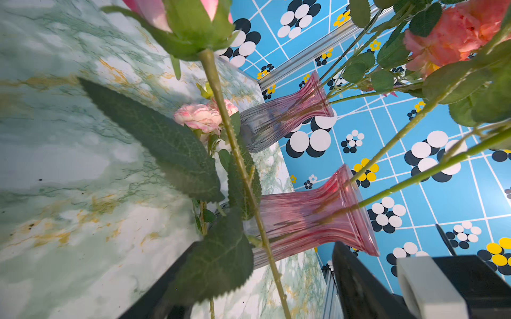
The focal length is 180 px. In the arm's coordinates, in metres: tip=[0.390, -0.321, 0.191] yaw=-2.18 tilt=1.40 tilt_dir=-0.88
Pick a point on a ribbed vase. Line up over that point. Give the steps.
Ribbed vase: at (272, 118)
Going straight down, the gripper lands at: (104, 288)
Offset right in the image ≈ 0.124 m
Offset up in the image ≈ 0.300 m
Image right, in the arm's axes = (cos(yaw), sin(yaw)) = (cos(-2.18), sin(-2.18)) = (-0.572, -0.820)
Image up, in the arm's axes = (-sin(yaw), cos(yaw)) = (0.820, -0.572)
Move = offset right × image right + offset up × image up = 0.124 × (-0.572, -0.820) + 0.300 × (0.820, -0.572) = (0.175, -0.273) m
Goal = tip + move = (0.390, -0.321) + (0.175, -0.273) = (0.565, -0.594) m
Length of the move = √(0.175² + (-0.273)²) = 0.324 m
Already lined up (within 0.02 m)? 0.324 ≥ 0.02, so no
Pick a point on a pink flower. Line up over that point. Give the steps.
Pink flower: at (201, 117)
Going straight down, the gripper lands at: (104, 288)
Offset right in the image ≈ -0.005 m (measured in the arm's xy plane; from this camera angle, the point appears right of the landing spot)
Offset up in the image ≈ 0.193 m
Image right, in the arm's axes = (cos(yaw), sin(yaw)) = (cos(-2.18), sin(-2.18)) = (-0.572, -0.820)
Image up, in the arm's axes = (-sin(yaw), cos(yaw)) = (0.820, -0.572)
Move = offset right × image right + offset up × image up = -0.005 × (-0.572, -0.820) + 0.193 × (0.820, -0.572) = (0.161, -0.106) m
Goal = tip + move = (0.390, -0.321) + (0.161, -0.106) = (0.551, -0.427) m
Length of the move = √(0.161² + (-0.106)²) = 0.193 m
Already lined up (within 0.02 m)? 0.193 ≥ 0.02, so no
